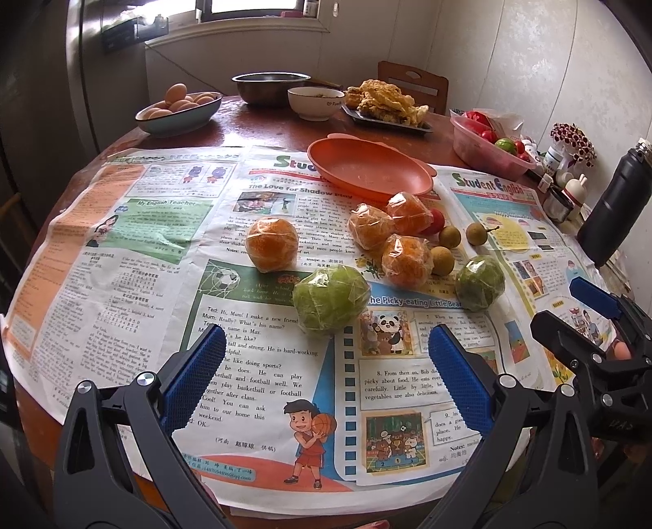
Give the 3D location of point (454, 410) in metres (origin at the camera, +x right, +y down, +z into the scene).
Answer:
(0.088, 0.102, 0.132)

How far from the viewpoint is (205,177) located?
271mm

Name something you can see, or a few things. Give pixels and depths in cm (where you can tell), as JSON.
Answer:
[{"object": "green fruit", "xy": [330, 299], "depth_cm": 14.1}, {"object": "empty orange plate", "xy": [404, 186], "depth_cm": 30.0}, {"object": "dark bottle", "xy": [613, 208]}]

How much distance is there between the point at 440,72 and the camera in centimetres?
100.7

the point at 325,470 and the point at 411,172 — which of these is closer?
the point at 325,470

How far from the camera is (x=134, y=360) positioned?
127 millimetres

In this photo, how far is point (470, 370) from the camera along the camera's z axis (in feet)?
0.236

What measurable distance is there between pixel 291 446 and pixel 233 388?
5.0 cm

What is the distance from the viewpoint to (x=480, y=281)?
17.1 centimetres

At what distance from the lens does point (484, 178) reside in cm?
36.1

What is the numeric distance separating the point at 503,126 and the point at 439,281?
526 mm

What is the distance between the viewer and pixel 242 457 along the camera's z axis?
0.339 feet

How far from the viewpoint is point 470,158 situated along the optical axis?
39.6 centimetres

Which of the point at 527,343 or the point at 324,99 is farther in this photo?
the point at 324,99

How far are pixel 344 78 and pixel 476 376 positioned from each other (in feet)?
4.715

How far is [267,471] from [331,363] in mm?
81

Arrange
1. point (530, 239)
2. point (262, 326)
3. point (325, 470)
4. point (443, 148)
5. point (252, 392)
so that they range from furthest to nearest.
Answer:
point (443, 148)
point (530, 239)
point (262, 326)
point (252, 392)
point (325, 470)

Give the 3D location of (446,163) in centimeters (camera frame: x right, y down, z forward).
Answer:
(22.0, -17.8, 39.8)
